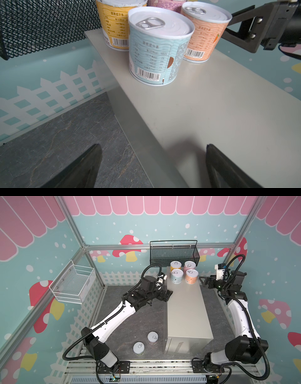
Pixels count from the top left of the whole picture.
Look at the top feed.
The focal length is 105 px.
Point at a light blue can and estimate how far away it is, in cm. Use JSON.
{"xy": [158, 48], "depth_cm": 10.6}
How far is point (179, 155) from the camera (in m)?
0.10
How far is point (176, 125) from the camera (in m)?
0.11
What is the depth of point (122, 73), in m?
0.15
